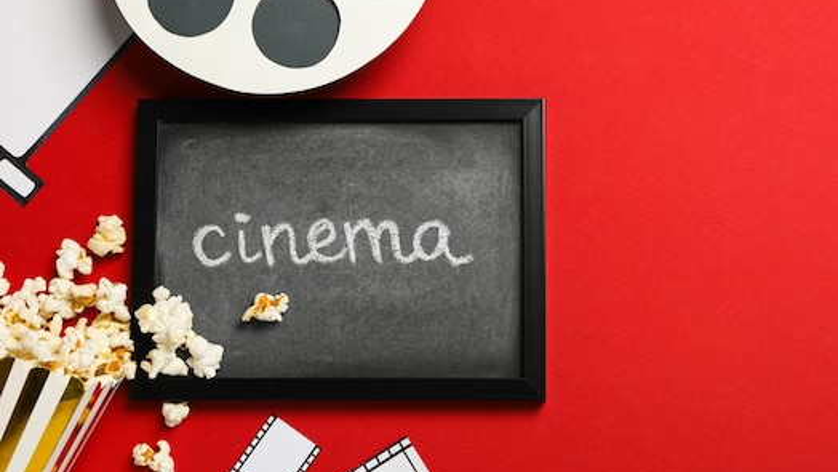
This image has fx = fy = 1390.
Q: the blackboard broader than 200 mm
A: yep
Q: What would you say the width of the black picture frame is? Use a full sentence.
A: The black picture frame is approximately 257 mm in width.
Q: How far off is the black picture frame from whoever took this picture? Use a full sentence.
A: The range from the camera to the black picture frame is 878 mm.
